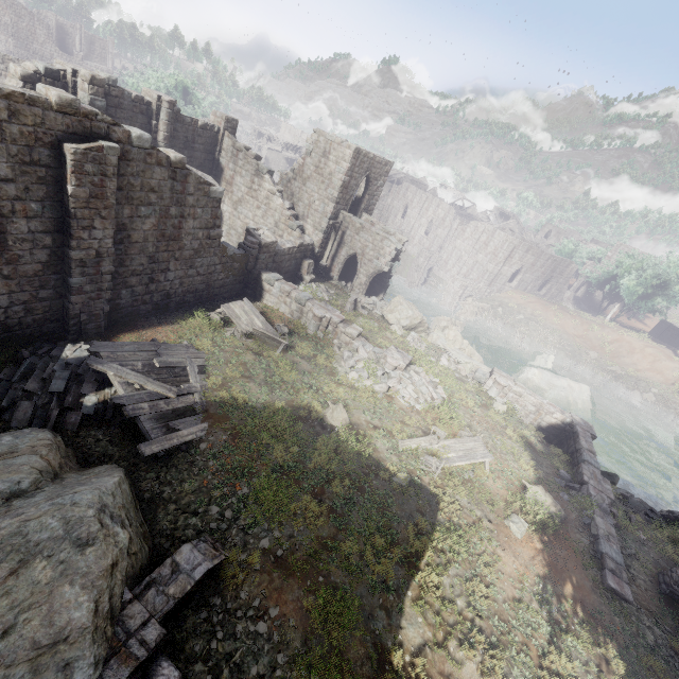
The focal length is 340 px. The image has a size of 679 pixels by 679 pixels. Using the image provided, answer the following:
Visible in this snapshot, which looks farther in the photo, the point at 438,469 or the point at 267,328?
the point at 267,328

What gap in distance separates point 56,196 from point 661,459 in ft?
136

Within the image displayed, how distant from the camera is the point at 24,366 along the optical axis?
988 centimetres

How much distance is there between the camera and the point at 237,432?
36.3 feet

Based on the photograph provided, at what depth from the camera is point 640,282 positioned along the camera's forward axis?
4294 centimetres

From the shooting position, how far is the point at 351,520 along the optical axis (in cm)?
968

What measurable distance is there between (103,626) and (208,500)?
136 inches

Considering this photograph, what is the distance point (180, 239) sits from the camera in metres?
14.3

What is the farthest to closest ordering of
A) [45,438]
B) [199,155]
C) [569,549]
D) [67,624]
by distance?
[199,155]
[569,549]
[45,438]
[67,624]

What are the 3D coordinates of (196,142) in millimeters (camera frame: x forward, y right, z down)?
(22797, -9582, -13215)

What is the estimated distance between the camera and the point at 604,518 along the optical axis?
1284 cm

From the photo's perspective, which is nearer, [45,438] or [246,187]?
[45,438]

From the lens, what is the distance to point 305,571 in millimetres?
8047

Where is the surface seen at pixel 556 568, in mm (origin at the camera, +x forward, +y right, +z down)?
(10492, 6705, 7066)

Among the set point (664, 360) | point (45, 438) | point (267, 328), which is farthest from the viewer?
point (664, 360)

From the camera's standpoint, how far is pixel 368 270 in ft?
88.2

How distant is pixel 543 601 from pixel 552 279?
52261mm

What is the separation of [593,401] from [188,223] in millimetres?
34884

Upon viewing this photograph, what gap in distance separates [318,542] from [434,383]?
432 inches

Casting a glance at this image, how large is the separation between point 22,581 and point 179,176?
40.8 feet

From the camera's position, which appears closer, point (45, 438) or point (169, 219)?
point (45, 438)

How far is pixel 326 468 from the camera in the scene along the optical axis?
35.5ft

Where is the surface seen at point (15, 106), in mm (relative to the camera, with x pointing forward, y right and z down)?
(8172, -7802, -5605)
